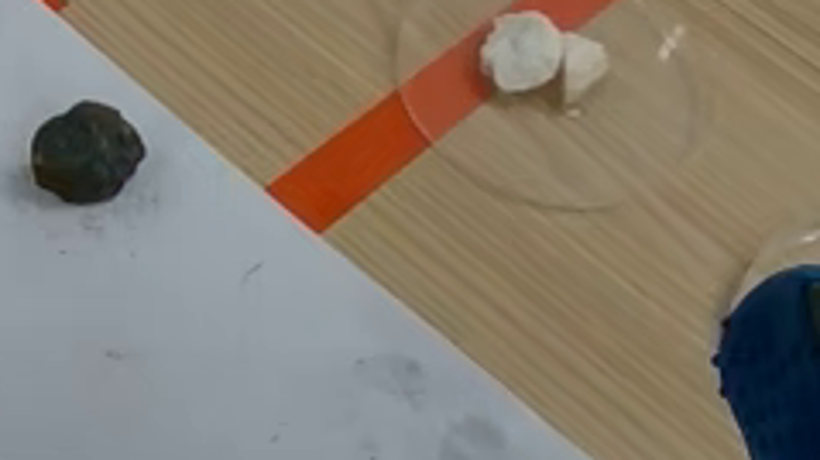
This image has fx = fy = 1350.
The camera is 0.28 m above the table.
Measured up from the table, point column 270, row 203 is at 0.00 m.
